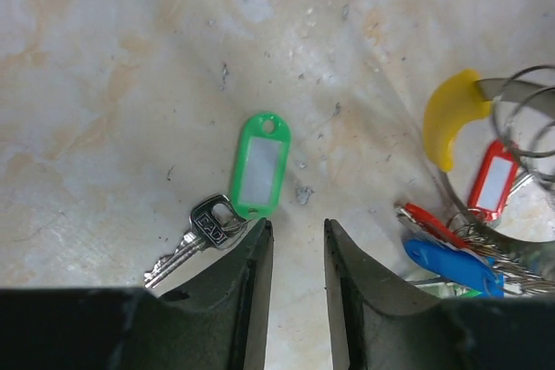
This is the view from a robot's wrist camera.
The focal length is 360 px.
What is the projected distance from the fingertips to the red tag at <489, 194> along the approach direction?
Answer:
About 4.7 cm
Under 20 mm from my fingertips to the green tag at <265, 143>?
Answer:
No
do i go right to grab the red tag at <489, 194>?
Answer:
Yes
